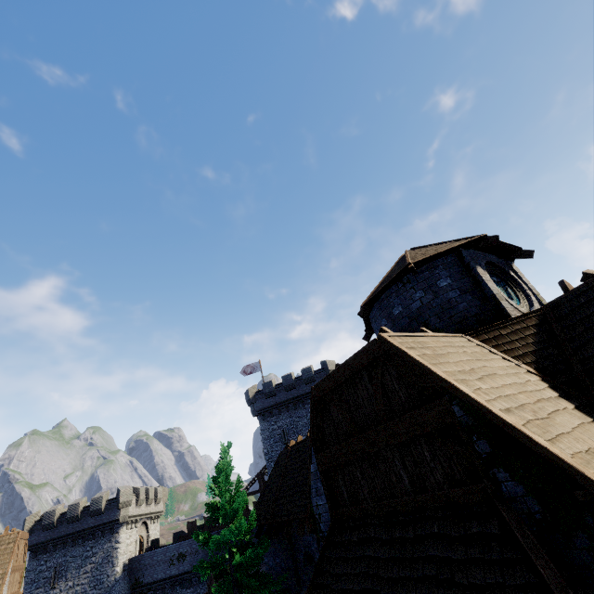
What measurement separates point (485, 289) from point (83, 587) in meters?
46.2

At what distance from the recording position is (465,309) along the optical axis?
863cm

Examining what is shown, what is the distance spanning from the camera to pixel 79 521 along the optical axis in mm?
33094

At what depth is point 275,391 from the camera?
35.4 meters

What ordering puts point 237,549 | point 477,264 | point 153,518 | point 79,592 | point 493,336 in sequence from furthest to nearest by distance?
point 153,518
point 79,592
point 237,549
point 477,264
point 493,336

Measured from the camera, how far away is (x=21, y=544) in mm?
18828

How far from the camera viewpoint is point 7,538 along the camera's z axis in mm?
17500

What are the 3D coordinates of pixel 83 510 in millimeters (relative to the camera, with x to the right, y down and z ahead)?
(-24153, 24153, 33531)

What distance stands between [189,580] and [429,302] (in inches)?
1561

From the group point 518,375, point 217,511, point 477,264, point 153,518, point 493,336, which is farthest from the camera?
point 153,518

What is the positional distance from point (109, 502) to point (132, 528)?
162 inches

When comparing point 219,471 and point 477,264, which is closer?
point 477,264

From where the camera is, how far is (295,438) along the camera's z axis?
33.0 meters

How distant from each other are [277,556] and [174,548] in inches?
997

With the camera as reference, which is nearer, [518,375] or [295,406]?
[518,375]

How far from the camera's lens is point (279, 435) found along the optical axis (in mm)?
33625

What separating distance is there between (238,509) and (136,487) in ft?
104

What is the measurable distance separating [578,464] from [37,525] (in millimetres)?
49557

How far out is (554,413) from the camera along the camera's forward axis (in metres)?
4.88

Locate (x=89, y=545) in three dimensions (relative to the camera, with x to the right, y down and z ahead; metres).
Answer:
(-22.57, 27.01, 32.31)

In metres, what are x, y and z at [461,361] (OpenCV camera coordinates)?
(3.38, 1.32, 6.09)

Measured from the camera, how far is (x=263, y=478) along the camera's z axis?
36531 millimetres

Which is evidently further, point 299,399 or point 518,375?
point 299,399
